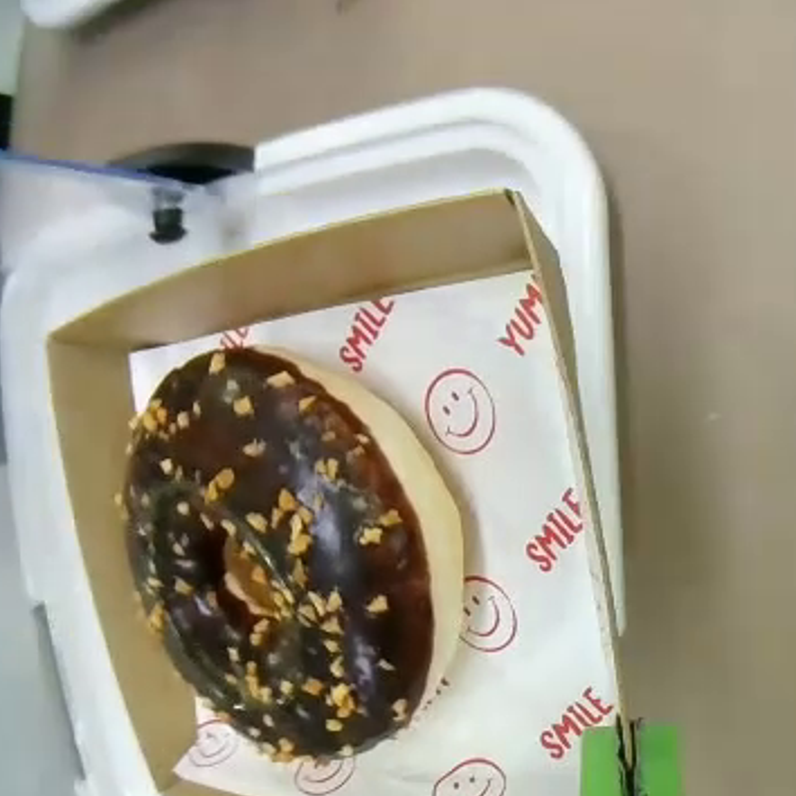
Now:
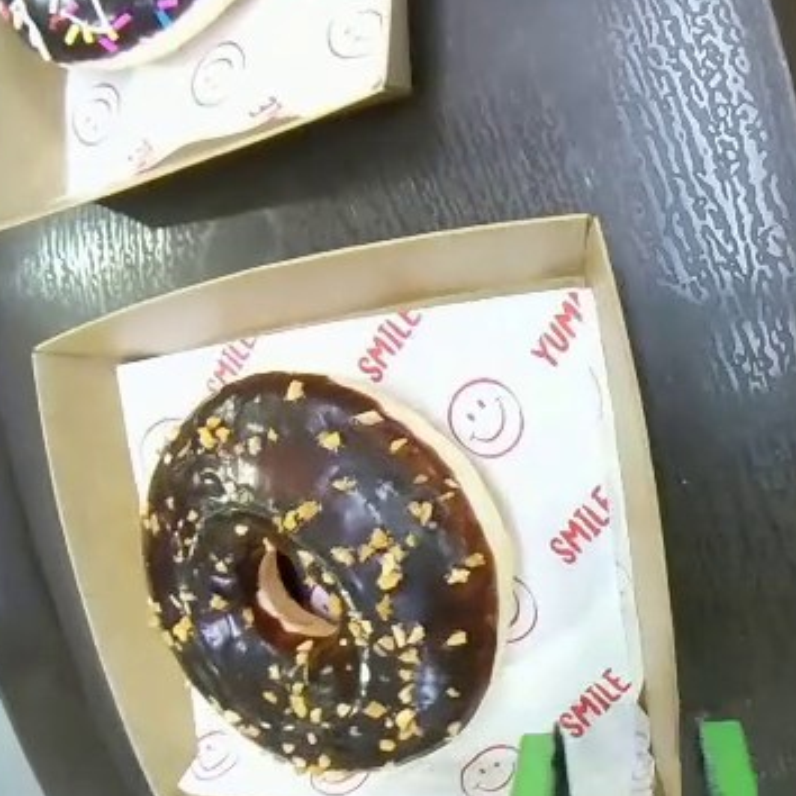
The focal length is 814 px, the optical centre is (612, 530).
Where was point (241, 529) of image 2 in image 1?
moved
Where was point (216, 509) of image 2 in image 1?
moved
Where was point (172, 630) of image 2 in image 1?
moved
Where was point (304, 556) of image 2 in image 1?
moved
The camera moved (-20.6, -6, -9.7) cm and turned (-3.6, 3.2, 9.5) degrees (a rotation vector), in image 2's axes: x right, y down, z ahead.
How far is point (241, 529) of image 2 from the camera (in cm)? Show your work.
In image 1: it moved, so can't triangulate
Depth: about 15.5 cm
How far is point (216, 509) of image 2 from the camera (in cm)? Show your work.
In image 1: it moved, so can't triangulate
Depth: about 15.4 cm
